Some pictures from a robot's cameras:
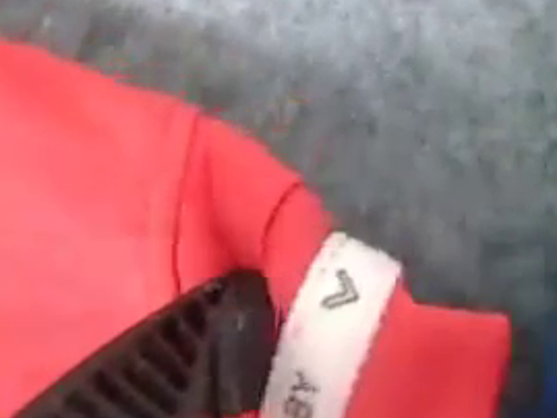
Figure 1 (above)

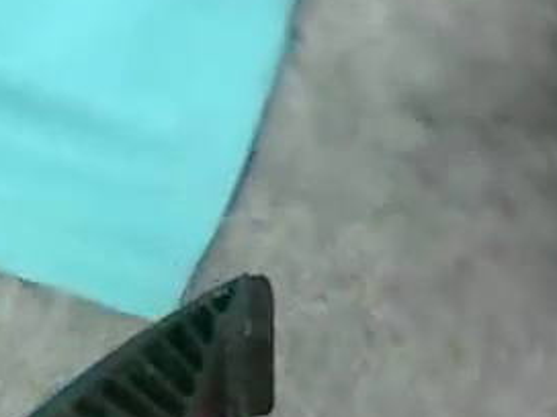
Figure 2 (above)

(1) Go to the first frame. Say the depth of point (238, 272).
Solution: About 13.1 centimeters from the camera.
